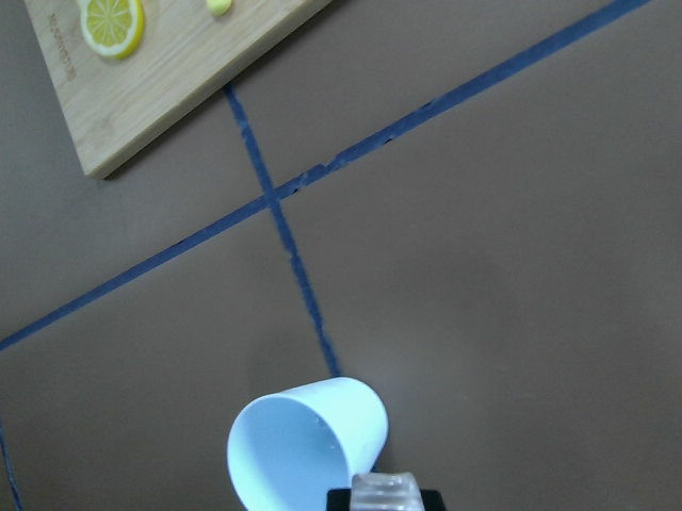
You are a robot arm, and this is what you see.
distance from camera to the spot at (621, 38) (centimetres) = 26.5
distant one of the spot at (53, 299), the spot at (425, 64) = spot at (53, 299)
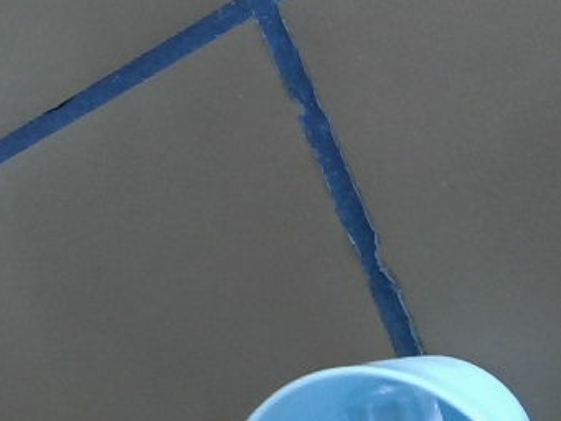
distance from camera to the spot at (136, 146) (centimetres) = 29.6
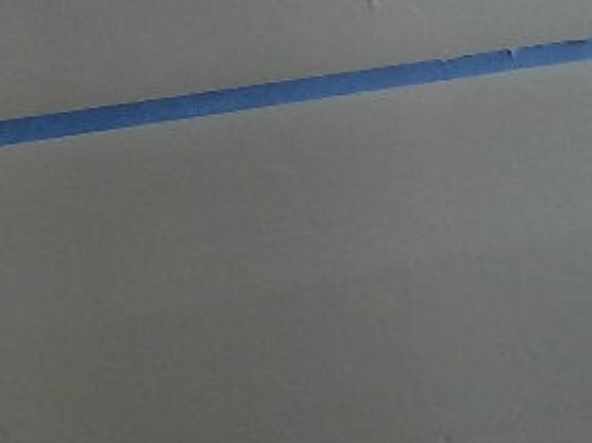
distance from camera to the spot at (255, 210) (centimetres) = 41.4
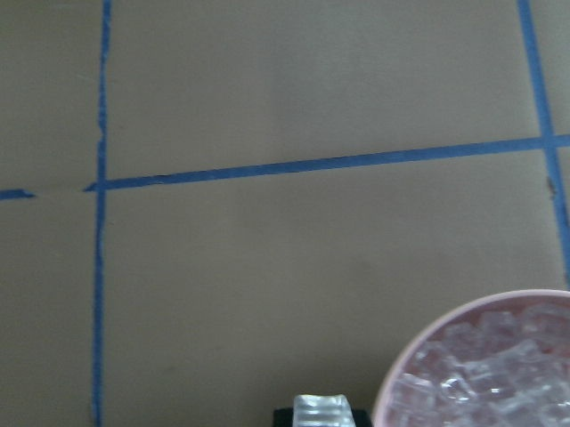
distance from camera to the spot at (121, 331) (centimetres) = 37.8
